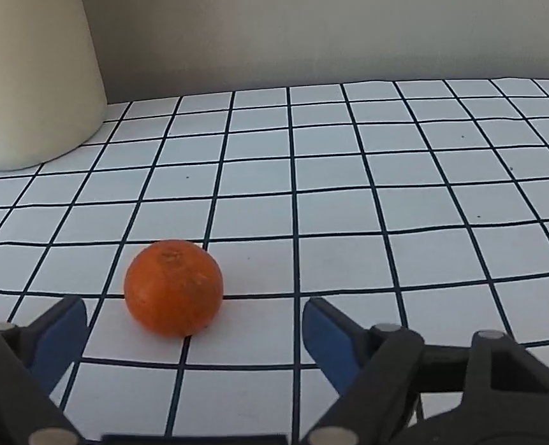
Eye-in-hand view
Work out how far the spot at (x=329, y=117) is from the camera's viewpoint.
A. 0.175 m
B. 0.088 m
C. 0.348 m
C

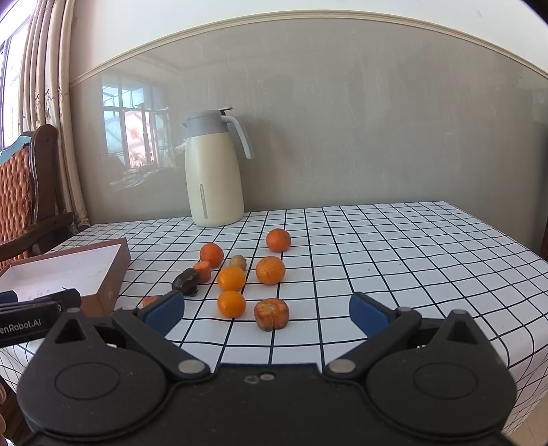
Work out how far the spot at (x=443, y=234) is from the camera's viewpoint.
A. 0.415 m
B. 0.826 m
A

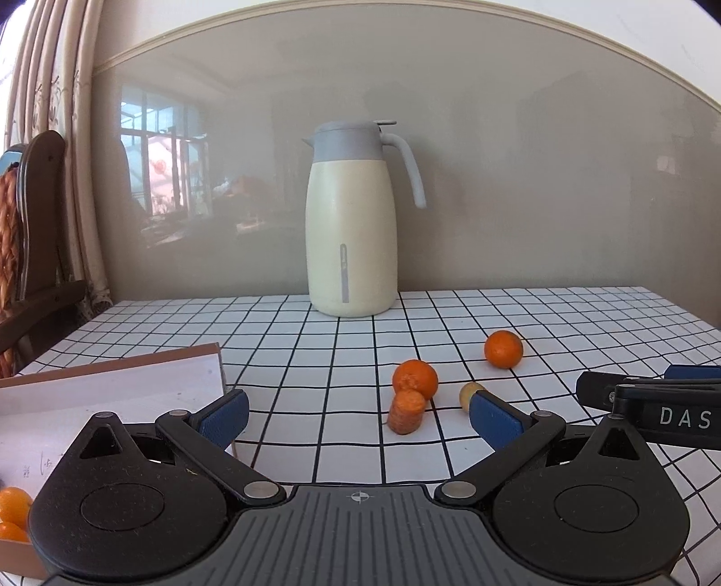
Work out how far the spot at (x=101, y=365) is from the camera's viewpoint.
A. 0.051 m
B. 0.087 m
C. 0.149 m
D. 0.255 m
D

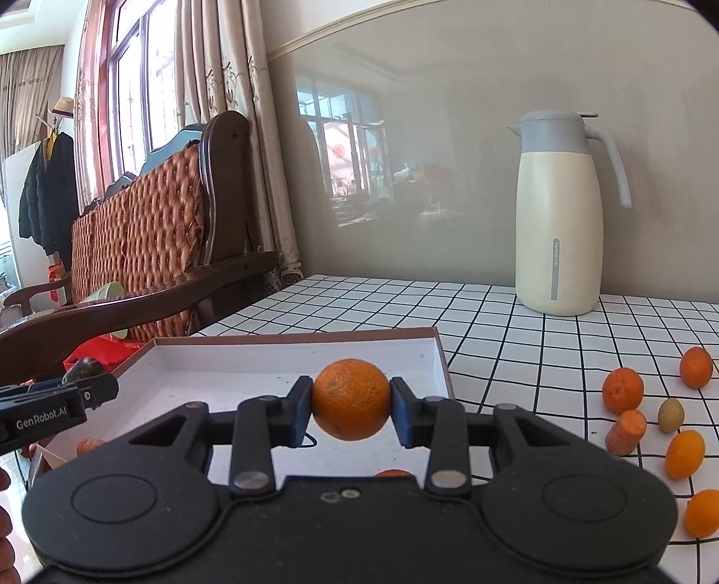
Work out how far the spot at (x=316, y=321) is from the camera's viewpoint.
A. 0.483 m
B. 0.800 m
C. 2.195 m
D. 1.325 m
A

